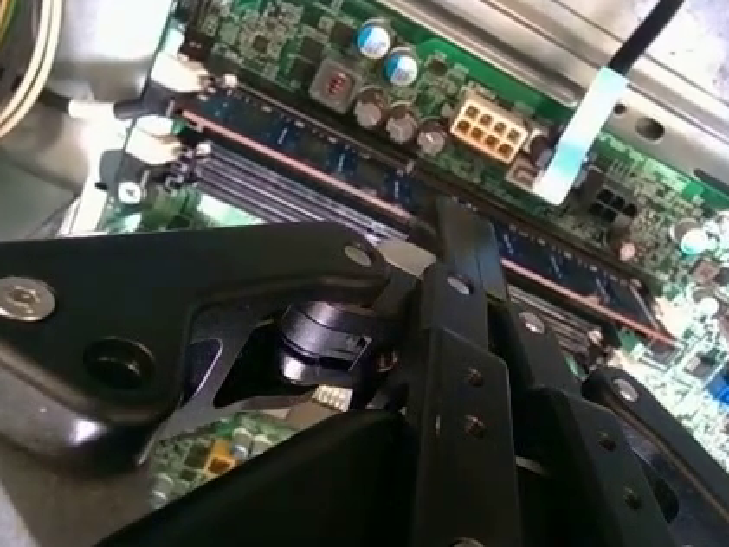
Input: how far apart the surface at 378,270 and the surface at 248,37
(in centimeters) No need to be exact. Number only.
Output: 9
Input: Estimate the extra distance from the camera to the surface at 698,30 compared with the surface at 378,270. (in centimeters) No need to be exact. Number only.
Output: 6
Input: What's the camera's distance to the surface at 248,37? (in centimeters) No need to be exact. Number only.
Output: 18
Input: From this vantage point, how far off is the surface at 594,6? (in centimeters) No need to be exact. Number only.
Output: 18
